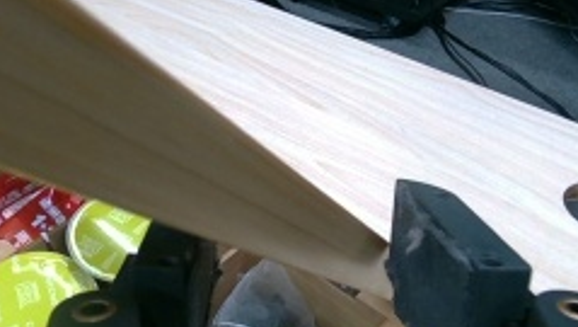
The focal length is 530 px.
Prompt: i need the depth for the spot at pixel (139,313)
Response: 2.6 inches.

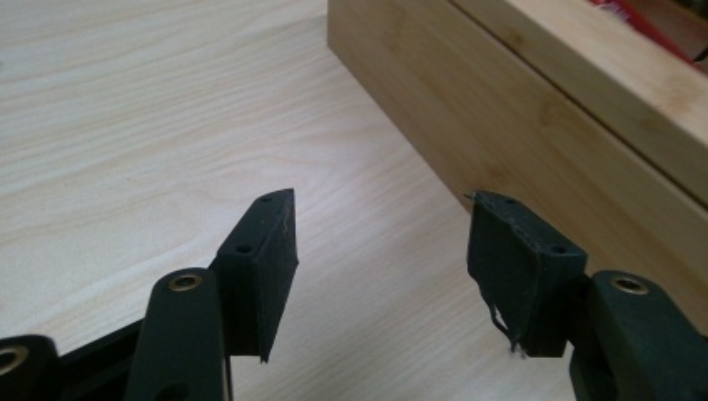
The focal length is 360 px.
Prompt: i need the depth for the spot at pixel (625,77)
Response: 3.6 inches.

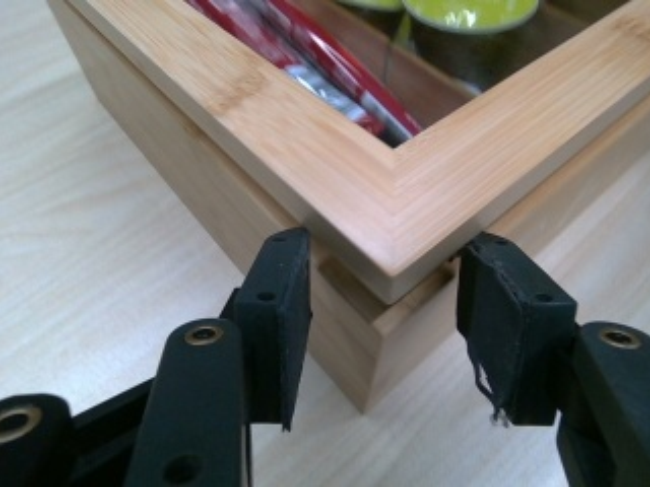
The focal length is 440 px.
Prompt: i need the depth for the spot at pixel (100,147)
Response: 9.4 inches.

